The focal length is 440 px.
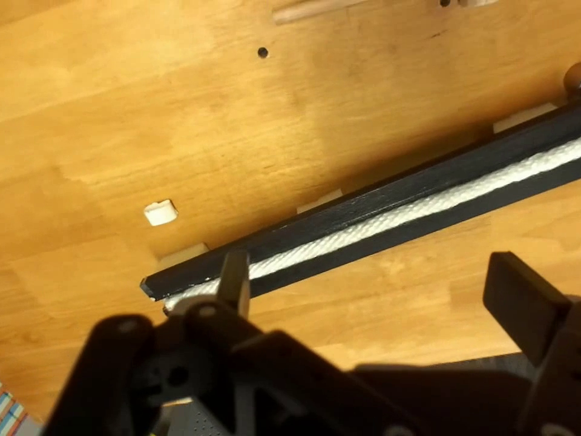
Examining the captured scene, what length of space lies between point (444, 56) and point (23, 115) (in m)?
0.409

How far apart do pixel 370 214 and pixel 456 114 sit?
127mm

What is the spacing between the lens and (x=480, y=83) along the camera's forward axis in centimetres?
41.1

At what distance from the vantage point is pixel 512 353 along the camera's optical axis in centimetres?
59.0

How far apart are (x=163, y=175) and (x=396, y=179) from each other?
0.242 m

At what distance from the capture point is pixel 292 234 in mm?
434

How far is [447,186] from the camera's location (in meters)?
0.404

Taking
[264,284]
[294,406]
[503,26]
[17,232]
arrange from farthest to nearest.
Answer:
1. [17,232]
2. [264,284]
3. [503,26]
4. [294,406]

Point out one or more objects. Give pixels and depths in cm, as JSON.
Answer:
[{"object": "black strip", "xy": [395, 193], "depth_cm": 40.9}]

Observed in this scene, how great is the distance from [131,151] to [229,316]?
38.9 centimetres

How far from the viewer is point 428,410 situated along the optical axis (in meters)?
0.084

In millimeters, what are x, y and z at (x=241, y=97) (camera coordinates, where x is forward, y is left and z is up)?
(426, 47, 115)

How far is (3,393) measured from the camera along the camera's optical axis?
994mm

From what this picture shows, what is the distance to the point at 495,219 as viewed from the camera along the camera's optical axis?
487mm

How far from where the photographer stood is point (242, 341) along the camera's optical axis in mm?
98

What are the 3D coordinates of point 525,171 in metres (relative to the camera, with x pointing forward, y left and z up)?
(0.394, -0.208, 0.041)

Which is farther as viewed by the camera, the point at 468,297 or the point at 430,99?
the point at 468,297

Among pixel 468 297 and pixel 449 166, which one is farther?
pixel 468 297
